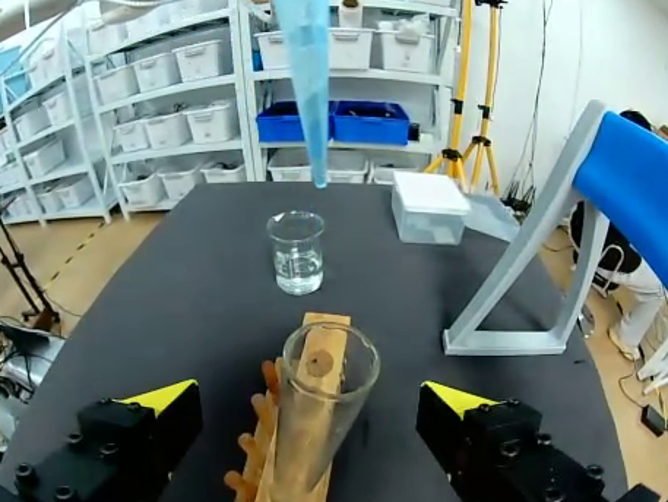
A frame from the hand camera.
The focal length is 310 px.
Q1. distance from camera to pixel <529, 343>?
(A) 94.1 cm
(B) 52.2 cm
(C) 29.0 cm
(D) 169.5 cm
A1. (C) 29.0 cm

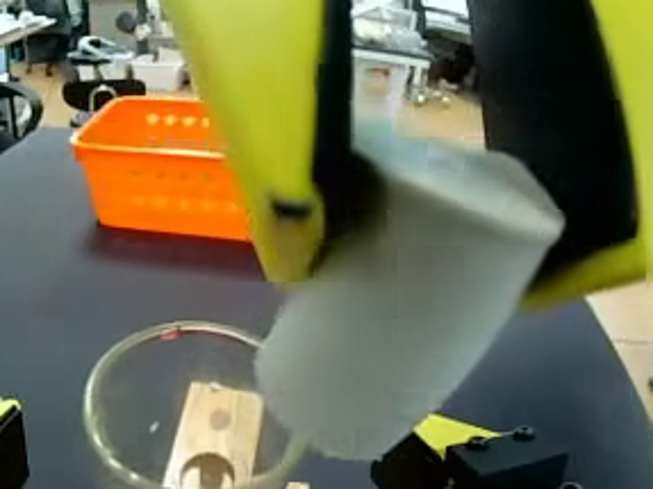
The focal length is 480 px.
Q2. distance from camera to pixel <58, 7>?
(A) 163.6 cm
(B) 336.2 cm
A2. (B) 336.2 cm

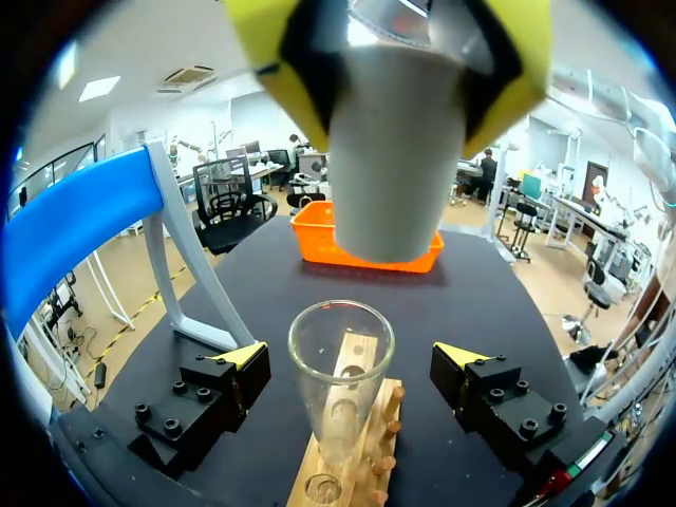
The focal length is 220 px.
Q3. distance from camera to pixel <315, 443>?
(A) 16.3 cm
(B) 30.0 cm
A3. (A) 16.3 cm

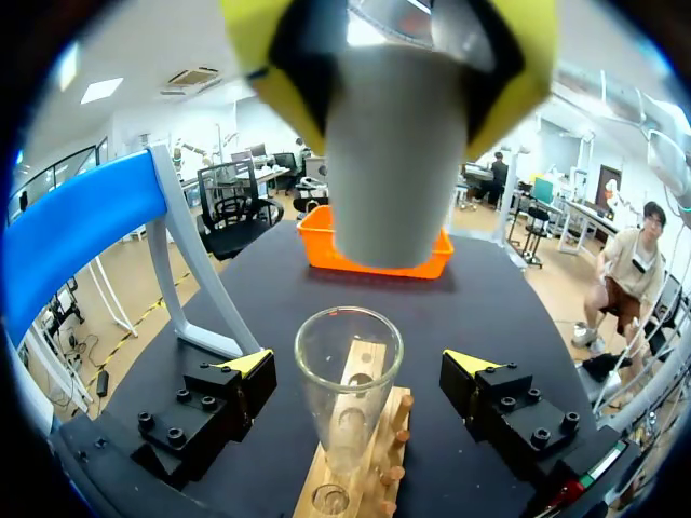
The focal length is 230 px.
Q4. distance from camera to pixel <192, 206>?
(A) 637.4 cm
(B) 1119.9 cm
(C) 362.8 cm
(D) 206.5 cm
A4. (C) 362.8 cm

